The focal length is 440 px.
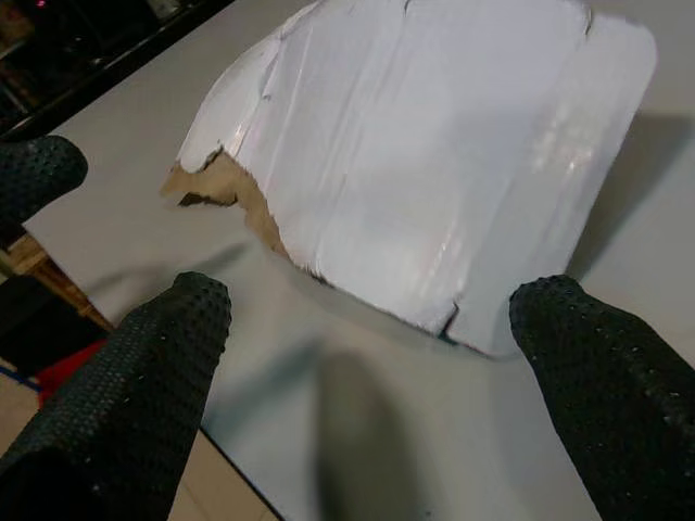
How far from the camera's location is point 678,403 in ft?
0.19

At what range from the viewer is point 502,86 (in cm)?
11.5

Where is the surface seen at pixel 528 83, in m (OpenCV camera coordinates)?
(0.047, -0.044, 0.111)

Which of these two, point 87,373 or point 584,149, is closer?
point 87,373

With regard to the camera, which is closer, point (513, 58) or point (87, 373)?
point (87, 373)

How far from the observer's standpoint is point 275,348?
153 millimetres

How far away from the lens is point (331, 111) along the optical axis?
15.4 cm

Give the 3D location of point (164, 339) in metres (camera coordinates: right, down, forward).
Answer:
(-0.029, 0.013, 0.069)

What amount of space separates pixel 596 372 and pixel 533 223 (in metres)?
0.04

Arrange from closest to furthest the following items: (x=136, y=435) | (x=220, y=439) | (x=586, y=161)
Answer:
(x=136, y=435) < (x=586, y=161) < (x=220, y=439)

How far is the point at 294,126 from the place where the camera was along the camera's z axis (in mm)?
172

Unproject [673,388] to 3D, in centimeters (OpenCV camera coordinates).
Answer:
(4.6, 1.9, 6.1)

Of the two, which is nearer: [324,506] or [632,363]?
[632,363]

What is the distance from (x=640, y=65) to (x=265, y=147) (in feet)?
0.45

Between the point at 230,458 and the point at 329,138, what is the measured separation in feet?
0.35

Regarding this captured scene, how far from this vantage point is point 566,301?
0.08 metres

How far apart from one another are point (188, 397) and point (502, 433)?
0.235 feet

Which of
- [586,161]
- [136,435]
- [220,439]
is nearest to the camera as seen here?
[136,435]

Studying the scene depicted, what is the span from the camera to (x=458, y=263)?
0.369ft

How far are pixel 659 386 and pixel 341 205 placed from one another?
9.8 centimetres

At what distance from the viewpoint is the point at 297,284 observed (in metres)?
0.17

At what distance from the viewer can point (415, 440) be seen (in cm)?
11.1

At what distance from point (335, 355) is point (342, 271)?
0.03 meters
